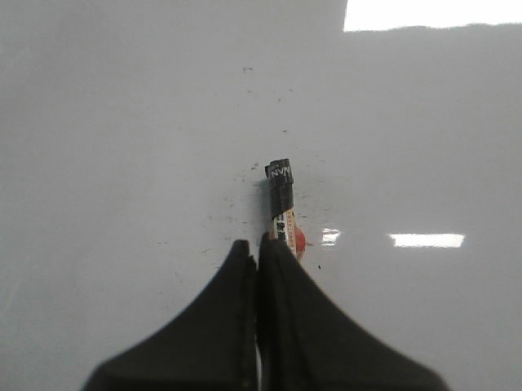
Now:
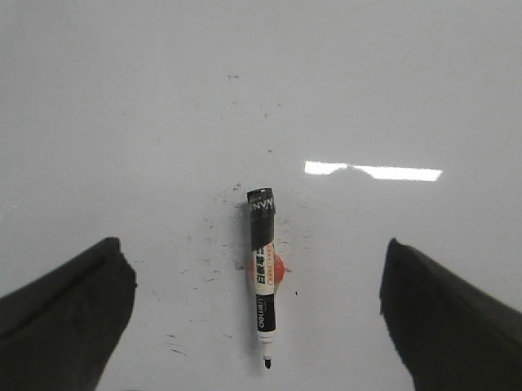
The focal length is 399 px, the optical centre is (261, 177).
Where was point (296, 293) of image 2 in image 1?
[319, 267]
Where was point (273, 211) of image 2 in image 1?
[291, 179]
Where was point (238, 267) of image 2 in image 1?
[259, 243]
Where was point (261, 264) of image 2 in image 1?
[282, 230]
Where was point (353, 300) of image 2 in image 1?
[378, 272]
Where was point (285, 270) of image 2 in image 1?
[307, 244]
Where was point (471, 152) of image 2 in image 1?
[478, 120]
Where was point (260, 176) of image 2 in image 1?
[277, 153]
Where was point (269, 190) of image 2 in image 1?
[286, 160]
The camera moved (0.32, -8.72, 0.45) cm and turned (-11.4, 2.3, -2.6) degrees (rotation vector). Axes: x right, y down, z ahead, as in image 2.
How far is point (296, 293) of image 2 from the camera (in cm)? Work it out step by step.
Same point in image 1: (319, 267)
Lens distortion: small
Without the rotation = (319, 267) rotated by (11.4, -2.3, 2.6) degrees = (299, 188)
Parallax in y = 188 - 293 = -105 px
Pixels from centre = 188 - 177 = 11 px
Depth = (focal length · move down - pixels from centre · move ahead) / parallax = (399 · (-8.72) - 11 · 0.45) / (-105) = (-3479.28 - 4.95) / (-105) = -3484.23 / (-105) = 33.2 cm
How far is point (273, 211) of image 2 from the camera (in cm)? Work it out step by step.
Same point in image 1: (291, 179)
Lens distortion: small
Without the rotation = (291, 179) rotated by (11.4, -2.3, 2.6) degrees = (277, 100)
Parallax in y = 100 - 211 = -111 px
Pixels from centre = 100 - 177 = -77 px
Depth = (focal length · move down - pixels from centre · move ahead) / parallax = (399 · (-8.72) - (-77) · 0.45) / (-111) = (-3479.28 - (-34.65)) / (-111) = -3444.63 / (-111) = 31.0 cm
